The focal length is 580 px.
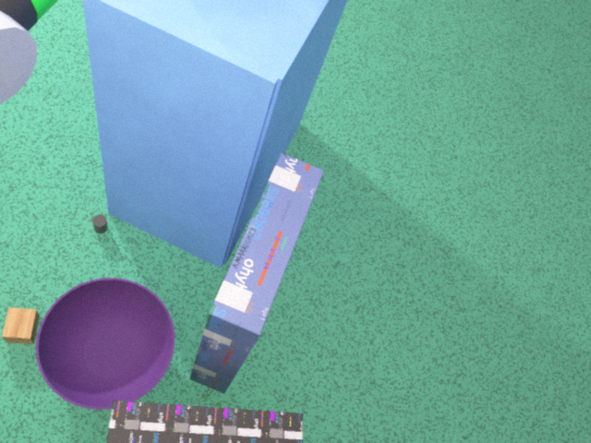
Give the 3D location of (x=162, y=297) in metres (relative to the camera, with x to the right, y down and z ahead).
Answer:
(-0.191, 0.109, 0.817)

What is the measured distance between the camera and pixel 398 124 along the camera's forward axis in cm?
106.8

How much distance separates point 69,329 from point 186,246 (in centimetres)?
19.7

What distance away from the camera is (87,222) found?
84.2 centimetres

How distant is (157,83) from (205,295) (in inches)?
14.36

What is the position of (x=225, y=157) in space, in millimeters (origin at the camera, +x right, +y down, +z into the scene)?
(-75, -69, 618)

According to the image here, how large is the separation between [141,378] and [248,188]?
29.3cm

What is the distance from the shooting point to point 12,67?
0.578 m

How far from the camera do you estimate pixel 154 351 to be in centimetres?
76.3

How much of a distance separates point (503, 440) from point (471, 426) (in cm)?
5.0

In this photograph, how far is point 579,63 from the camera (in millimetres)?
1263

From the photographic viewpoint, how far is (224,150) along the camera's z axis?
23.99 inches

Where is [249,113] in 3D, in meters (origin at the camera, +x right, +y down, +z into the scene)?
(-0.043, -0.103, 0.544)

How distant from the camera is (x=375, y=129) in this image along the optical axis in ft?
3.444

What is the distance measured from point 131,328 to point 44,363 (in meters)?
0.122

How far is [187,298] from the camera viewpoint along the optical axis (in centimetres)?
82.5

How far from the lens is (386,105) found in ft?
3.552
